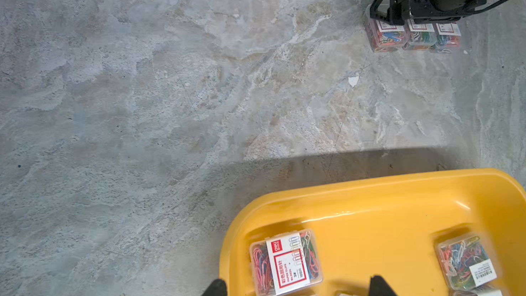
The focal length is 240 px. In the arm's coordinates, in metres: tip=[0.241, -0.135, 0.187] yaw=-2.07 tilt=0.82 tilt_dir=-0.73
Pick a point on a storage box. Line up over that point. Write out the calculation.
Storage box: at (385, 227)
Going straight down, the gripper lands at: (260, 256)
Offset right in the image ≈ 0.155 m
Offset up in the image ≈ 0.025 m
Image right, in the arm's axes = (cos(yaw), sin(yaw)) = (cos(-2.07), sin(-2.07)) = (-0.479, -0.878)
Image up, in the arm's axes = (-sin(yaw), cos(yaw)) = (0.878, -0.479)
Move = offset right × image right + offset up × image up = 0.155 × (-0.479, -0.878) + 0.025 × (0.878, -0.479) = (-0.052, -0.148) m
New position = tip + move = (0.241, -0.135) + (-0.052, -0.148) = (0.189, -0.283) m
Length of the move = √((-0.052)² + (-0.148)²) = 0.157 m
Lined up before the move (within 0.02 m)? 0.157 ≥ 0.02, so no
